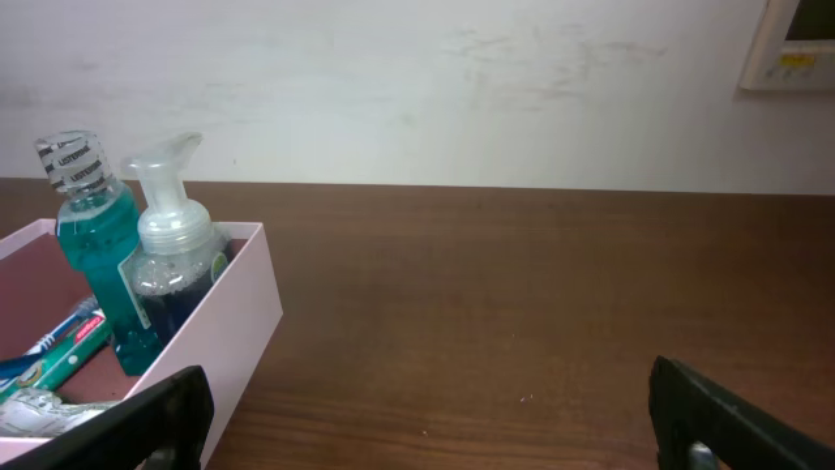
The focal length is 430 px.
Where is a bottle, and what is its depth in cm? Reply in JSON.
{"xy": [97, 233], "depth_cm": 26.2}
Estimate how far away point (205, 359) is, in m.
0.255
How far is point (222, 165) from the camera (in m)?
0.650
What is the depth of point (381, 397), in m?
0.302
